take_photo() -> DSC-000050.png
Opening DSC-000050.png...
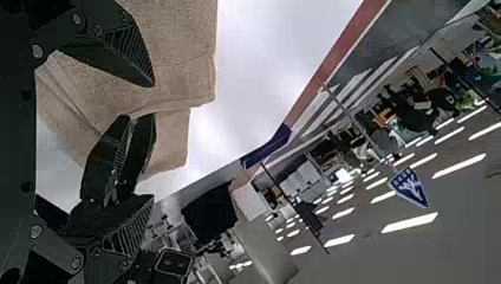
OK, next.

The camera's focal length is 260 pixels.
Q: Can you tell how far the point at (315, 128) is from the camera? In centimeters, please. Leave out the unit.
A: 603
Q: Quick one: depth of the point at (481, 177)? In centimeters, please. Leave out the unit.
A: 457
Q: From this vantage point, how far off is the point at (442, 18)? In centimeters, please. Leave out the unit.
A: 449
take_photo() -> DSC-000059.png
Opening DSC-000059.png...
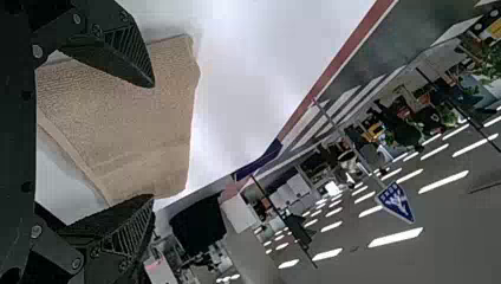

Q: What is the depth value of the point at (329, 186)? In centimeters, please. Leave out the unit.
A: 903
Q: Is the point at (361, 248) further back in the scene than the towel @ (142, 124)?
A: yes
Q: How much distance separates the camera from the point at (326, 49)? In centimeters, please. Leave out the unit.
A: 51
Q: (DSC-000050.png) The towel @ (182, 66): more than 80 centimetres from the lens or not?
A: no
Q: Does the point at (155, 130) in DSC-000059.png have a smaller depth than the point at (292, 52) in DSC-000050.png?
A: yes
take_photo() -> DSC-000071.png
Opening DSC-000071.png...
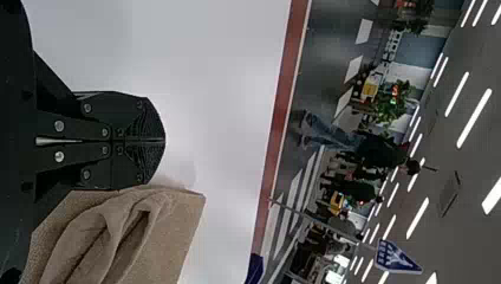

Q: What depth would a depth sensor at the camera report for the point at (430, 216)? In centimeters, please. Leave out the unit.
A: 554
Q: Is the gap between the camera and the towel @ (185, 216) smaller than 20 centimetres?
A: no
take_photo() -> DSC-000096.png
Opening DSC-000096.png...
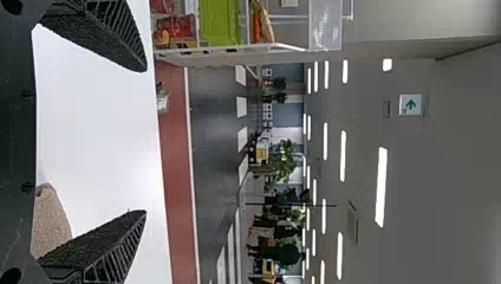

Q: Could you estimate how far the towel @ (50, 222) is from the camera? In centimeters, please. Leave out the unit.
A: 25
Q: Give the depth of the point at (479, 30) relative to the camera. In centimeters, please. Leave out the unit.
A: 183
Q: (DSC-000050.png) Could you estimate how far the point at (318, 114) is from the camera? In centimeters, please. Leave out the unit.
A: 503
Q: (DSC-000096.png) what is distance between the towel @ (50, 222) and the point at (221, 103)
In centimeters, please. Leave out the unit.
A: 485
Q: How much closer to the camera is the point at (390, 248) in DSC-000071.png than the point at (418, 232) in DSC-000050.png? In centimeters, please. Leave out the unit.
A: 121
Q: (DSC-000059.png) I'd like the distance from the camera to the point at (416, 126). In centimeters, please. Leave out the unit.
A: 663
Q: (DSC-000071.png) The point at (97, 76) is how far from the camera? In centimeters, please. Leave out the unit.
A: 22
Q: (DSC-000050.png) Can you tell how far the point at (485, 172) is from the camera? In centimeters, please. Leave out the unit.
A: 462
